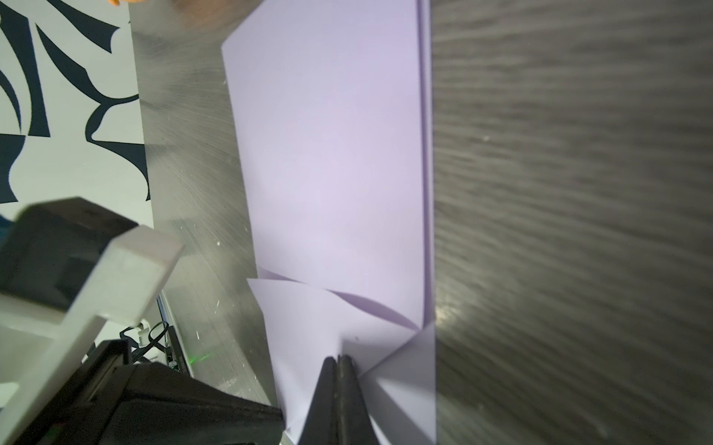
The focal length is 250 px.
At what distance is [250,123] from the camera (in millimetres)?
124

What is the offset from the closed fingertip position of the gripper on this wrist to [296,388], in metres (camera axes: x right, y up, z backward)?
(-0.022, -0.028, -0.033)

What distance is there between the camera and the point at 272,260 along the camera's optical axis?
0.418 feet

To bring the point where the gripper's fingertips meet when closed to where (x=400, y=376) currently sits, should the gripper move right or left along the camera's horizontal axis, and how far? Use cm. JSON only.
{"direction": "right", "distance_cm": 1.9}

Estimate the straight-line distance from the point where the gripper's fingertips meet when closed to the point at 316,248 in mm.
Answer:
43

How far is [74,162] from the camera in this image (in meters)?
0.467

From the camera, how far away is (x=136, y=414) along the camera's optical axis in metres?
0.106

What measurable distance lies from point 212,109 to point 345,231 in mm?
142

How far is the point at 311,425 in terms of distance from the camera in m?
0.062

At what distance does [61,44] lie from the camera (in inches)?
16.22

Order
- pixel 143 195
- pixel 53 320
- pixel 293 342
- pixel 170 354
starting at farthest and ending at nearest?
pixel 143 195, pixel 170 354, pixel 293 342, pixel 53 320

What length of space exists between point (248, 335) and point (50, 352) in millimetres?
100

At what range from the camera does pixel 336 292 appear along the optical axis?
0.093m

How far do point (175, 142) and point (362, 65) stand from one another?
0.277 meters

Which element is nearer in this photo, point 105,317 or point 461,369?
point 461,369

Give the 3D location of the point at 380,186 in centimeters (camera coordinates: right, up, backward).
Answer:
(1.1, 1.0, -7.2)

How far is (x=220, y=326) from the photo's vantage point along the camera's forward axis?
222mm

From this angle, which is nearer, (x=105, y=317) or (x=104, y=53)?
(x=105, y=317)

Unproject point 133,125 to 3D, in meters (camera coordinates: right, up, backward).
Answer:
(-0.417, 0.189, -0.501)

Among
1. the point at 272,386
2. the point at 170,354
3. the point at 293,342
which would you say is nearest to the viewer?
the point at 293,342

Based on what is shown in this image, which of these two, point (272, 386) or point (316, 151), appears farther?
point (272, 386)

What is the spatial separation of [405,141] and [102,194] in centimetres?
67.0

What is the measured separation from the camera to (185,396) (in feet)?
0.408

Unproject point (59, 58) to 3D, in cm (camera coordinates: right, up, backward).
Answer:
(-46.9, 26.3, -41.5)

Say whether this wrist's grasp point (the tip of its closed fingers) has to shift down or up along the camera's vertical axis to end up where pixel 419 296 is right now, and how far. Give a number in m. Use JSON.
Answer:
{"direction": "up", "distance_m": 0.032}

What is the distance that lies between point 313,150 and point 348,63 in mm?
28

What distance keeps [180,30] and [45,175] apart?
0.479 meters
